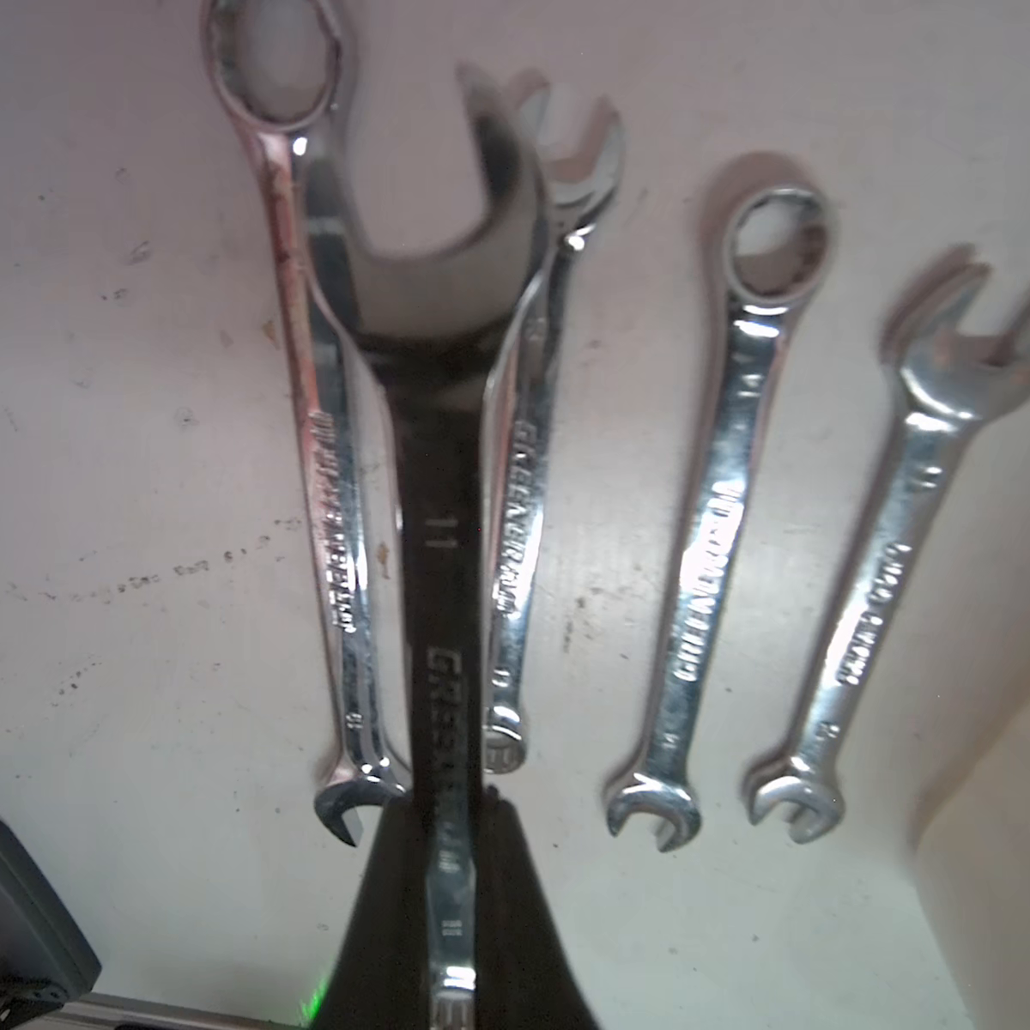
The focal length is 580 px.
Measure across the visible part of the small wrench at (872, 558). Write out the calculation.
Actual span ≈ 13.5 cm
Edges: (751, 821), (976, 336)
Apparent span = √((976 − 751)² + (821 − 336)²) = 535 px
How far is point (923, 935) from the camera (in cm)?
18.6
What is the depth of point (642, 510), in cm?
14.6
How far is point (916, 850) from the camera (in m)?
0.174
